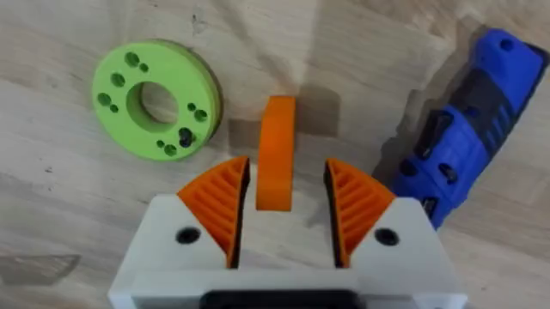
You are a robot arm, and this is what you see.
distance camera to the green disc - 21.1 cm
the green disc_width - 8.7 cm
